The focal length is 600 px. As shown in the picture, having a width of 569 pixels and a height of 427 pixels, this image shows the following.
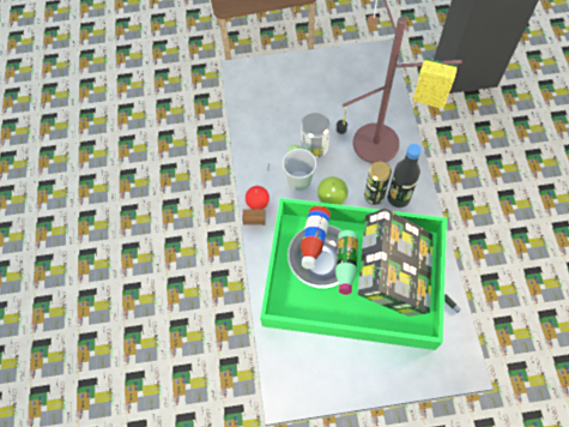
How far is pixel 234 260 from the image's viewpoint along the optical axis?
2446 millimetres

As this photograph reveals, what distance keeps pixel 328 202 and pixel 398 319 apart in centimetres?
32.6

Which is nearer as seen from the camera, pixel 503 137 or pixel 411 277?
pixel 411 277

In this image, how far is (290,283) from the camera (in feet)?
4.680

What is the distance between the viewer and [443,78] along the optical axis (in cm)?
123.6

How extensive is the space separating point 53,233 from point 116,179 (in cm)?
34.9

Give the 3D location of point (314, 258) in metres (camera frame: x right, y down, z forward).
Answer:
(0.067, 0.101, 1.337)

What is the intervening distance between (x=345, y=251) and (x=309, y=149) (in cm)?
32.2

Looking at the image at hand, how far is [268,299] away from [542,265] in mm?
1484

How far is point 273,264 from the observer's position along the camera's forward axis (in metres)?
1.397

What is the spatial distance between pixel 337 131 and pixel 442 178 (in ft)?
3.692

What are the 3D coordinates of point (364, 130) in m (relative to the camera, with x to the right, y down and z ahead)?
(0.215, -0.223, 1.596)

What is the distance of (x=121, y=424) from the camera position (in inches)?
85.89

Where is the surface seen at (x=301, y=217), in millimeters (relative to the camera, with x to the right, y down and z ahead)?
(42, 11, 1501)

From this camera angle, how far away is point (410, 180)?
54.42 inches

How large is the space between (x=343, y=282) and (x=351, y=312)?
115 millimetres

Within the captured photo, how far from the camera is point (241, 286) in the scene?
2.399m

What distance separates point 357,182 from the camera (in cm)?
154.3

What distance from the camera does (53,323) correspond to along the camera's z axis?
2.352 m
